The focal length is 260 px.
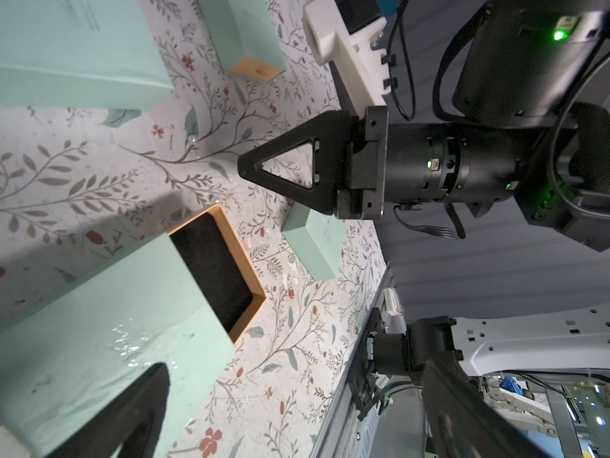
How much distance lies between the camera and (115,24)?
0.15m

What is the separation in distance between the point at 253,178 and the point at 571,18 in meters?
0.18

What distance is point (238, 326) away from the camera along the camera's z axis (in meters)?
0.20

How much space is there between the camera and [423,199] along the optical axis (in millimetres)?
189

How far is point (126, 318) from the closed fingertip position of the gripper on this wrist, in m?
0.09

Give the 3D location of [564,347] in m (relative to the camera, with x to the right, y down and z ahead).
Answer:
(0.297, 0.127, 0.308)

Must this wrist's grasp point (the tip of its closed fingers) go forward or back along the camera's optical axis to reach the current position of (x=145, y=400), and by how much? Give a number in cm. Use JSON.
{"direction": "back", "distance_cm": 1.7}

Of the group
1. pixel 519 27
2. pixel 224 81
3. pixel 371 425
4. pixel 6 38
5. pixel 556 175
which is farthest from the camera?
pixel 371 425

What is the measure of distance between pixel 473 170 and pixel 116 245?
0.24 m

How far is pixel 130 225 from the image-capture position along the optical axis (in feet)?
0.55

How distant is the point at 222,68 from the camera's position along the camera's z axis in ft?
0.93

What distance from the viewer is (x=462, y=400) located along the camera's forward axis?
0.248 ft

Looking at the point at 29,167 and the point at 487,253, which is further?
the point at 487,253

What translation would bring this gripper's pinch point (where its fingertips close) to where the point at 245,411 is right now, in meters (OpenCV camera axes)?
(-0.047, 0.096, 0.123)

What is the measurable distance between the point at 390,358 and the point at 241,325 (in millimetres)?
324

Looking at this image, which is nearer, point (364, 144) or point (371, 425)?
point (364, 144)

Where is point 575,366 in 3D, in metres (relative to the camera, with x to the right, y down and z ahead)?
(0.308, 0.147, 0.308)

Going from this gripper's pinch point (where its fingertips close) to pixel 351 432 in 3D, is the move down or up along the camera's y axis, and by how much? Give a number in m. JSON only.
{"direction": "down", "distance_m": 0.215}

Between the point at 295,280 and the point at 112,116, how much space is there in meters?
0.24

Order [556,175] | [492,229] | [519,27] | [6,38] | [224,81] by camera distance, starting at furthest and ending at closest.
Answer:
[492,229], [224,81], [556,175], [519,27], [6,38]

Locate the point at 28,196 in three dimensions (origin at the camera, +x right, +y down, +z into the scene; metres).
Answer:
(-0.145, -0.016, 0.127)

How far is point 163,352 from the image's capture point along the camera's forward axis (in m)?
0.14

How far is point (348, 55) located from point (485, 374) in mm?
404

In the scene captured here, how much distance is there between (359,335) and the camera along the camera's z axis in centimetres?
46.1

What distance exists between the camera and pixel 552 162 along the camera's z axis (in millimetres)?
159

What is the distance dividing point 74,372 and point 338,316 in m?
0.35

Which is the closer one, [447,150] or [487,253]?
[447,150]
